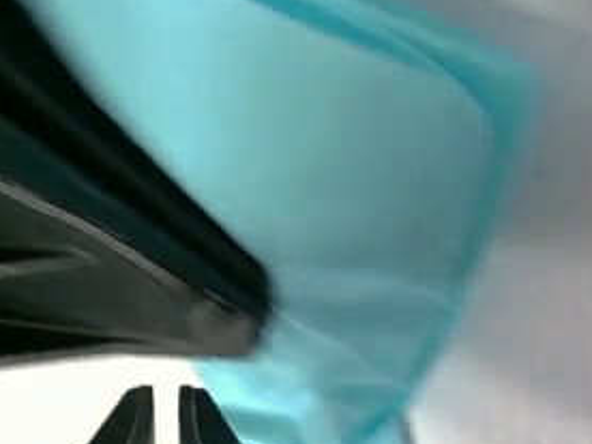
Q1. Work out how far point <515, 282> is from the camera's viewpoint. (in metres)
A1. 0.137 m.

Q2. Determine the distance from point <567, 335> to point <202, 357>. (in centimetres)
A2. 6.7 cm.

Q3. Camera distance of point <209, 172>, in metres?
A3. 0.163 m.

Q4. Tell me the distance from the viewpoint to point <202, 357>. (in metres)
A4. 0.163 m.

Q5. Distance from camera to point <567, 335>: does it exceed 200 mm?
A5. No.

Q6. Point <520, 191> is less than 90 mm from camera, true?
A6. No.

